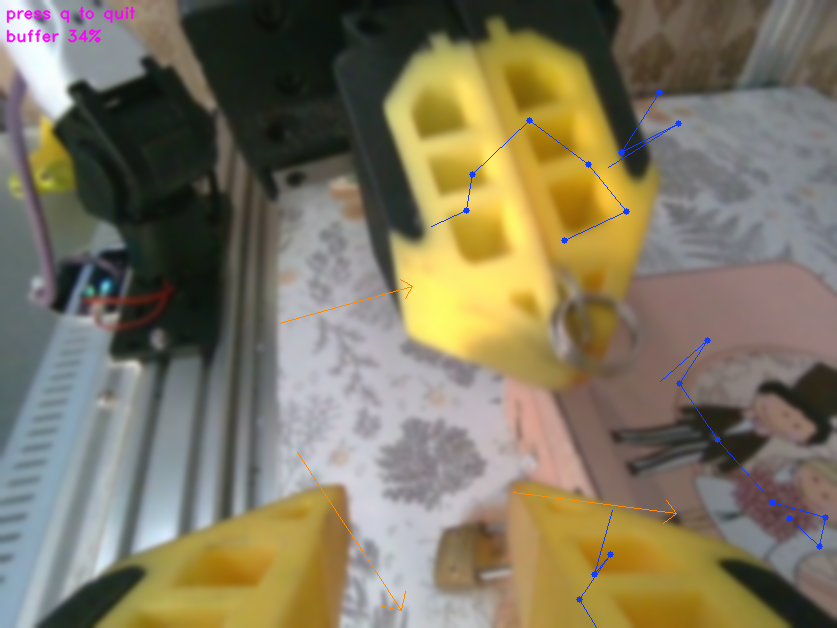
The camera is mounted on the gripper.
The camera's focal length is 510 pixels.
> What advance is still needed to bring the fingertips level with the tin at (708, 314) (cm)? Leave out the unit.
16.8
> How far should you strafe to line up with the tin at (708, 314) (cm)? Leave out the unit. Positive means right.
14.9
